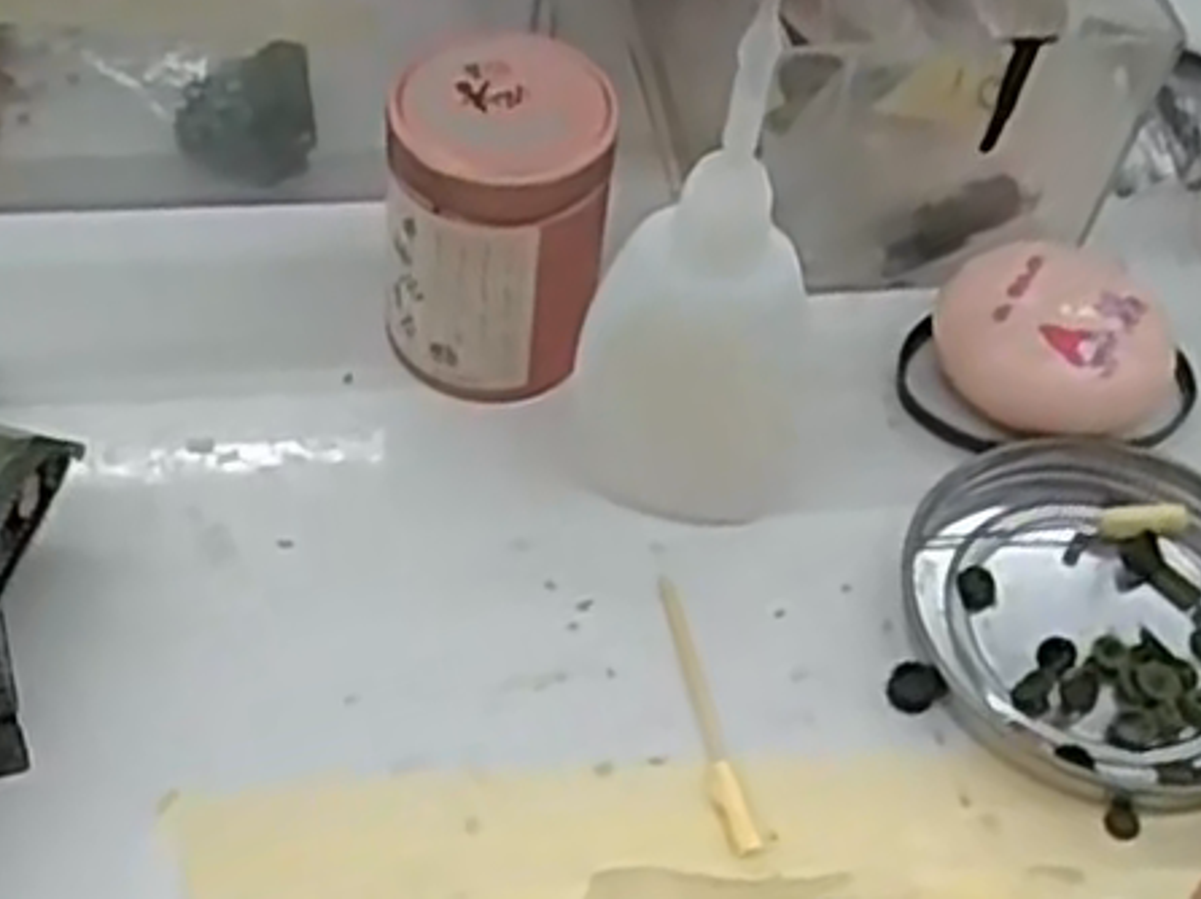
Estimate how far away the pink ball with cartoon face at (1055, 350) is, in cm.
36.6
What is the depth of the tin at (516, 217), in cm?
35.4
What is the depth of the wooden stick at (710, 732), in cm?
31.9
